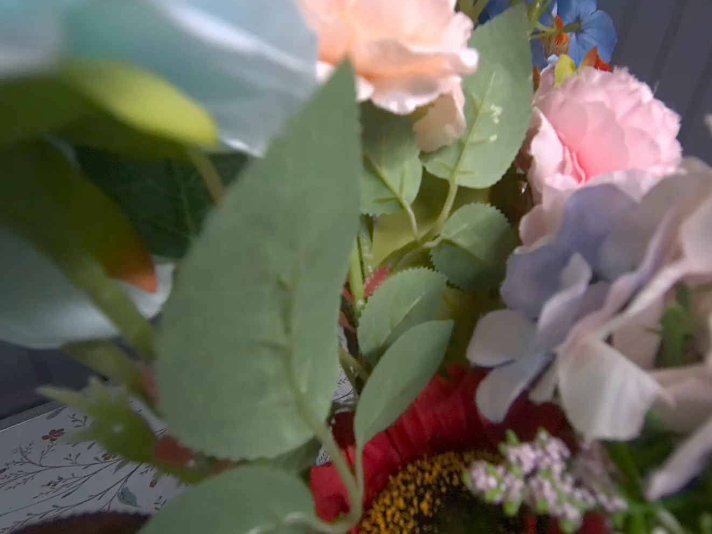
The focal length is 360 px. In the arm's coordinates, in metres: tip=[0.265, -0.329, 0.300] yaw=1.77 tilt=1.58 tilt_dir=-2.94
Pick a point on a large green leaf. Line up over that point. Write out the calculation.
Large green leaf: pixel (474, 161)
Going straight down, the gripper lands: below the picture
Gap right in the picture ≈ 0.019 m
Gap up in the picture ≈ 0.064 m
Picture right, in the arm's axes = (cos(yaw), sin(yaw)) = (cos(1.77), sin(1.77)) = (-0.198, 0.980)
Picture up, in the arm's axes = (-sin(yaw), cos(yaw)) = (-0.980, -0.198)
Move = gap right · picture right + gap up · picture up = 0.019 · (-0.198, 0.980) + 0.064 · (-0.980, -0.198) = (-0.066, 0.006) m
New position = tip + move = (0.265, -0.329) + (-0.066, 0.006) = (0.199, -0.323) m
Length of the move = √((-0.066)² + 0.006²) = 0.066 m
Lined up to begin with (within 0.02 m)? 0.066 ≥ 0.02, so no
